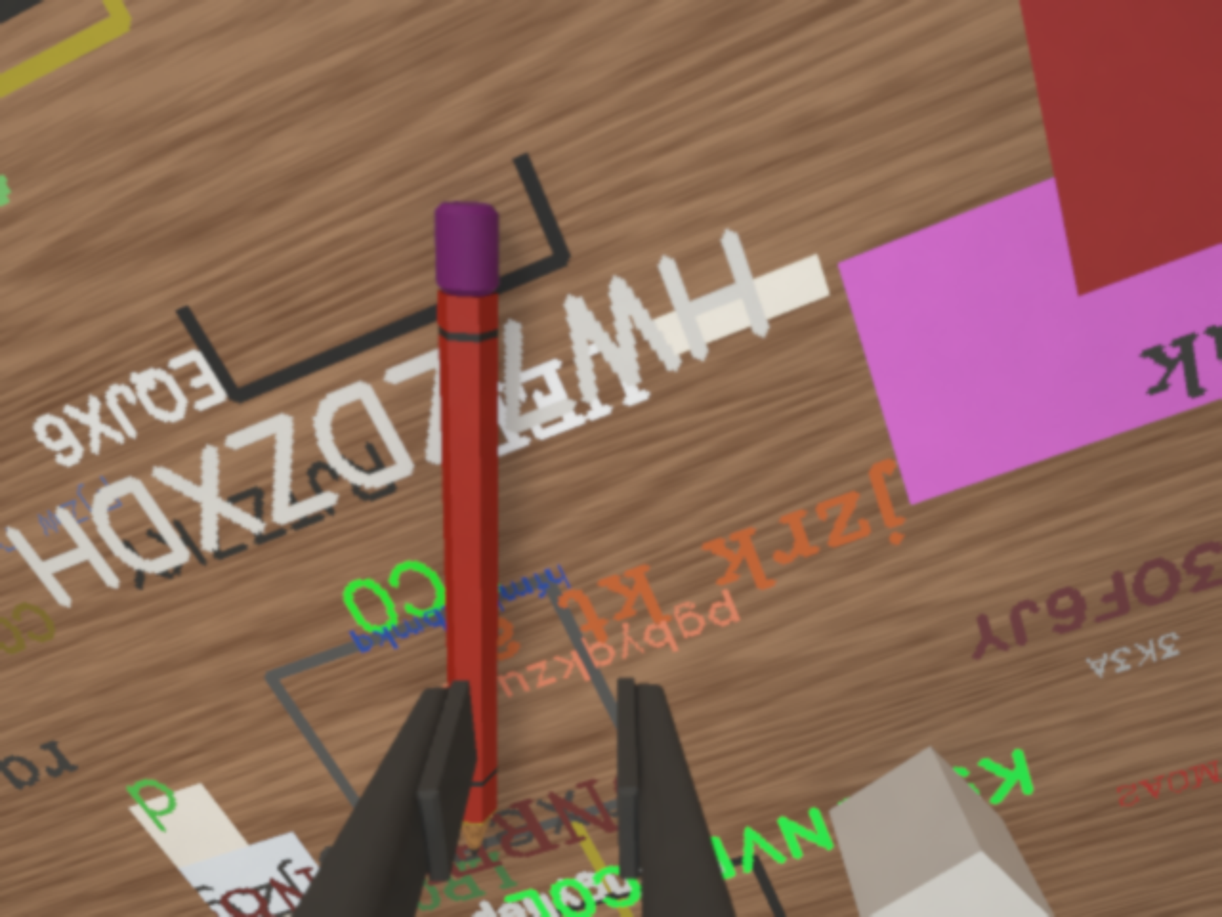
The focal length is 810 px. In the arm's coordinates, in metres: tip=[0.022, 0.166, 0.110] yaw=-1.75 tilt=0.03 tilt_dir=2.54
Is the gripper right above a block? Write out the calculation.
Block: pixel (932, 849)
Going straight down, the gripper lands at: (566, 569)
Error right in the image: about 0.055 m
Error up in the image: about -0.041 m
Image right, in the arm's axes = (cos(yaw), sin(yaw)) = (cos(-1.75), sin(-1.75)) = (-0.178, -0.984)
Image up, in the arm's axes = (-sin(yaw), cos(yaw)) = (0.984, -0.178)
Move = error right * image right + error up * image up = 0.055 * (-0.178, -0.984) + (-0.041) * (0.984, -0.178) = (-0.050, -0.047) m
Target = tip + move = (0.022, 0.166) + (-0.050, -0.047) = (-0.028, 0.119) m
Length of the move = sqrt((-0.050)^2 + (-0.047)^2) = 0.069 m
Lined up (within 0.02 m)? 0.069 >= 0.02, so no
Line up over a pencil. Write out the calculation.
Pencil: pixel (470, 476)
Going straight down, the gripper lands at: (566, 569)
Error right in the image: about -0.012 m
Error up in the image: about 0.019 m
Image right, in the arm's axes = (cos(yaw), sin(yaw)) = (cos(-1.75), sin(-1.75)) = (-0.178, -0.984)
Image up, in the arm's axes = (-sin(yaw), cos(yaw)) = (0.984, -0.178)
Move = error right * image right + error up * image up = -0.012 * (-0.178, -0.984) + 0.019 * (0.984, -0.178) = (0.021, 0.008) m
Target = tip + move = (0.022, 0.166) + (0.021, 0.008) = (0.043, 0.174) m
Length of the move = sqrt(0.021^2 + 0.008^2) = 0.022 m
Lined up before the move (within 0.02 m)? 0.022 >= 0.02, so no
